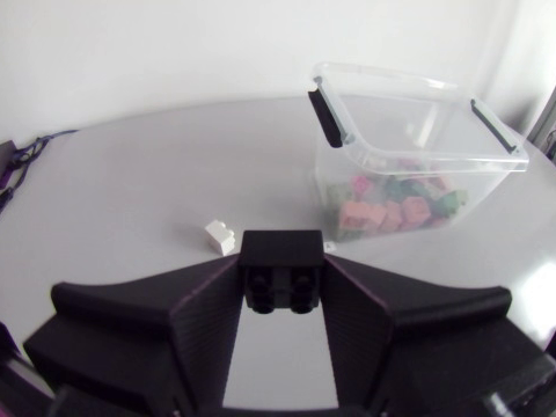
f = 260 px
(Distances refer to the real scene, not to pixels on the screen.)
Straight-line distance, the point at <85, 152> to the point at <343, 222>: 0.511 m.
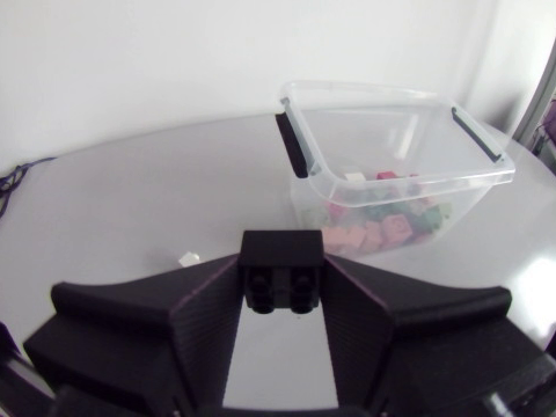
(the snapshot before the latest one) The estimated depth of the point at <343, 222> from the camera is 0.307 m.
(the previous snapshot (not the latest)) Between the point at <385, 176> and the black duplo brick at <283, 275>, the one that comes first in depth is the black duplo brick at <283, 275>.
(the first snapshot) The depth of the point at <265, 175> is 0.416 m.
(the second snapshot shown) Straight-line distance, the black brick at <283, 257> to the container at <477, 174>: 0.243 m.
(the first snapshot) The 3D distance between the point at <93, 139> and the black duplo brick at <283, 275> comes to 0.568 m.
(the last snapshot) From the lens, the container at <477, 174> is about 0.213 m away.
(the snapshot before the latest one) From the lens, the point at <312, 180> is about 0.415 m away.
